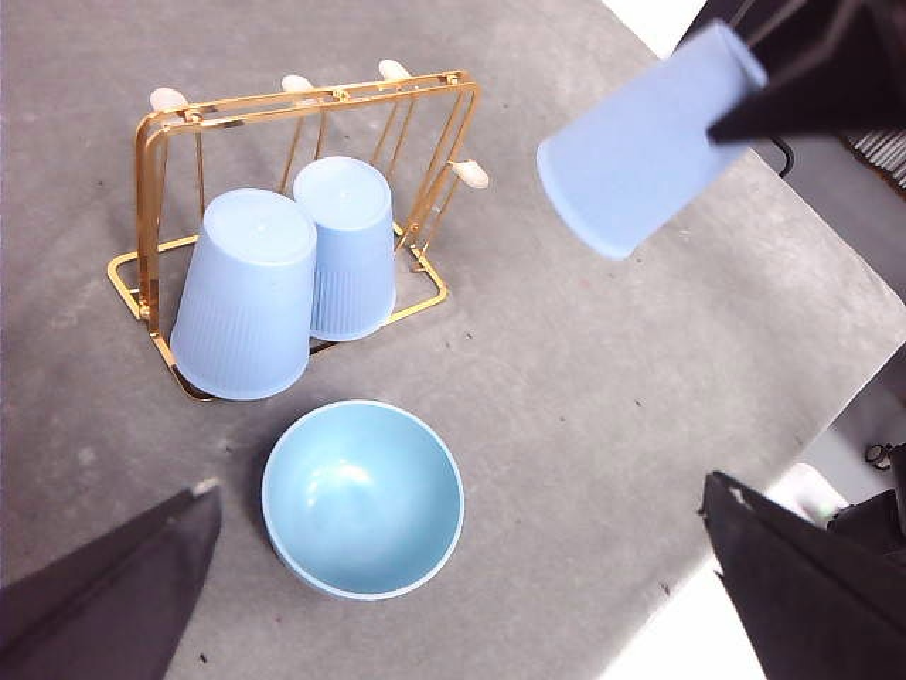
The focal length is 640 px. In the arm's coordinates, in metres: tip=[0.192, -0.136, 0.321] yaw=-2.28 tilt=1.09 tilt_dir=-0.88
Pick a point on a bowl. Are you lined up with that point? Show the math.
Bowl: at (364, 496)
Going straight down, the gripper lands: below the picture
Gap right in the picture ~ 0.023 m
Gap up in the picture ~ 0.137 m
Picture right, in the arm's axes = (cos(yaw), sin(yaw)) = (cos(-2.28), sin(-2.28)) = (-0.651, -0.759)
Picture up, in the arm's axes = (-sin(yaw), cos(yaw)) = (0.759, -0.651)
Move = gap right * picture right + gap up * picture up = 0.023 * (-0.651, -0.759) + 0.137 * (0.759, -0.651) = (0.089, -0.107) m
Target = tip + move = (0.192, -0.136) + (0.089, -0.107) = (0.281, -0.243) m
Distance to move = sqrt(0.089**2 + (-0.107)**2) = 0.139 m
Lined up (within 0.02 m)? 0.139 >= 0.02, so no
